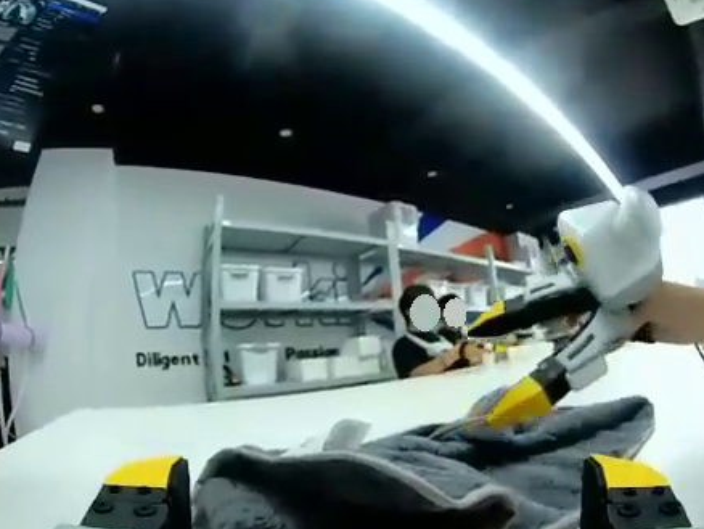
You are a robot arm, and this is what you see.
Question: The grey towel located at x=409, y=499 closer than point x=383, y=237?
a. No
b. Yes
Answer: b

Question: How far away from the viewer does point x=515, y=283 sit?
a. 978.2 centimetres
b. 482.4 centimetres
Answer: b

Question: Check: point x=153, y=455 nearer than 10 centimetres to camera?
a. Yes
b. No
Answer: b

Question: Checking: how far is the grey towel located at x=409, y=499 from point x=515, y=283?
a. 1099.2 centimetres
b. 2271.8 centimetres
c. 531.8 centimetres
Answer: c

